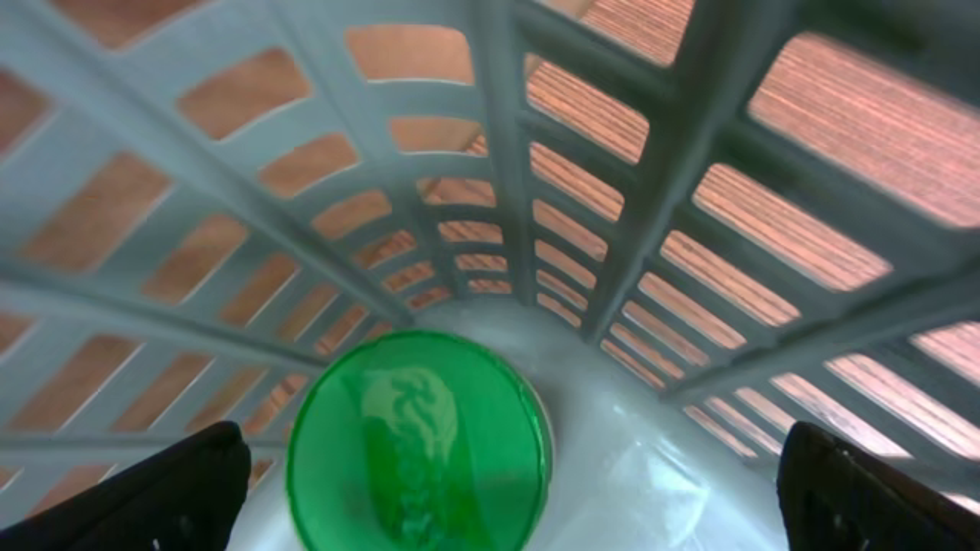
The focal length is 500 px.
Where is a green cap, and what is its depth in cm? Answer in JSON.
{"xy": [420, 459], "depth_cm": 12.5}
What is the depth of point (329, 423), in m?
0.131
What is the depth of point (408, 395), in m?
0.130
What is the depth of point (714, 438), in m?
0.181
